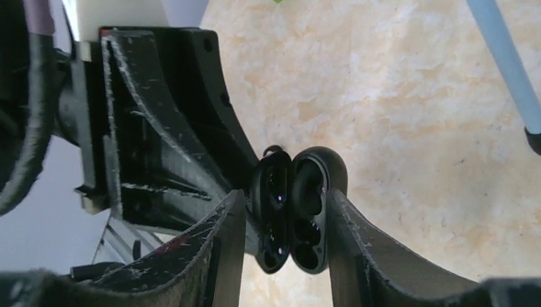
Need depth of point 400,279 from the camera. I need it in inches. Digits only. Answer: 2.8
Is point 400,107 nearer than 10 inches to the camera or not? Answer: no
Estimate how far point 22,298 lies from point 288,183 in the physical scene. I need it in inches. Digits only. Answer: 6.4
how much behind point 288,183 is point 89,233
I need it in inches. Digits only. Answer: 21.5
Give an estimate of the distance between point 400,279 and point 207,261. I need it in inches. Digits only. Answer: 1.6
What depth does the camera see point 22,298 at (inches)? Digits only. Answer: 1.3
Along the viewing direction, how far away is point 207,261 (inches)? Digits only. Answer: 3.4
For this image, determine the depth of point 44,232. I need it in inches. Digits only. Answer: 27.1
